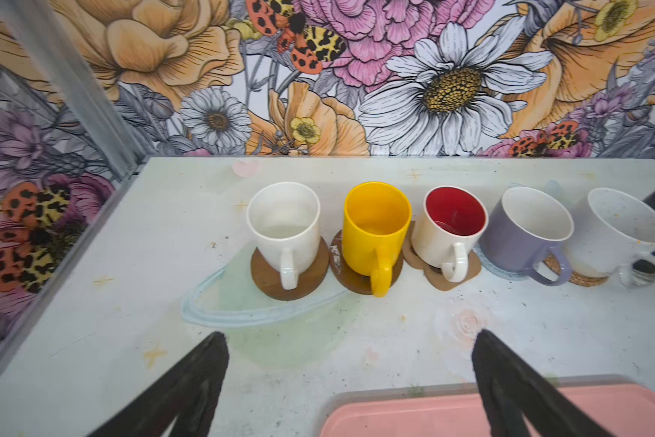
Which horizontal and vertical shift centers the end effector on the salmon-pink tray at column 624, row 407, in millimetres? No need to be exact.
Right: 300 millimeters and down: 222 millimeters

How far left or right of the fingertips is the yellow plastic mug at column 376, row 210, in millimetres? No need to be exact.
Right: 39 millimeters

What lateral offset do the fingertips have to make up to be aligned with the red-lined cup, in millimetres? No need to be exact.
Right: 125 millimeters

